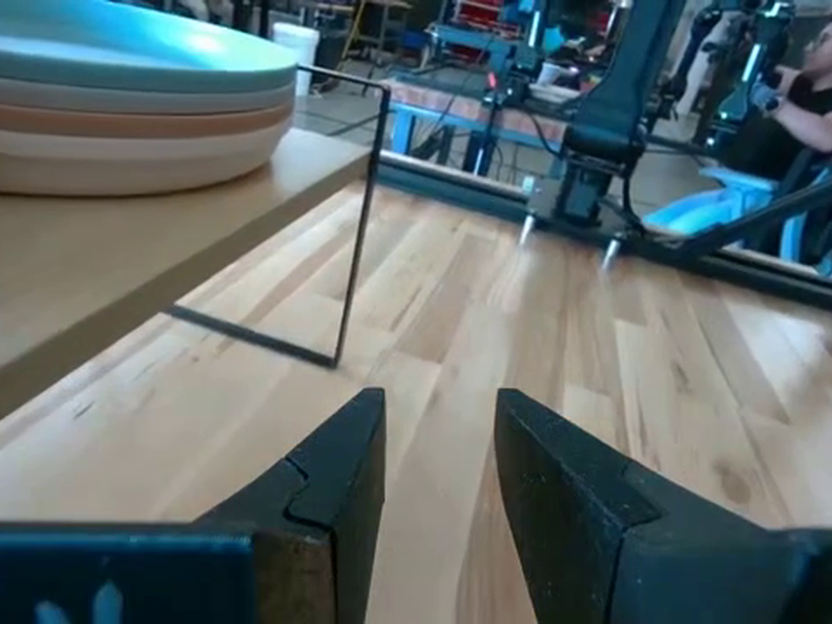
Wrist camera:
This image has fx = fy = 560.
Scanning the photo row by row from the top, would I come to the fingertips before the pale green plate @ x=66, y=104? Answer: no
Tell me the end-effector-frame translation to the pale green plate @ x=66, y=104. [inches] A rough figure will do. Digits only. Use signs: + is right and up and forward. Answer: -4, 2, 2
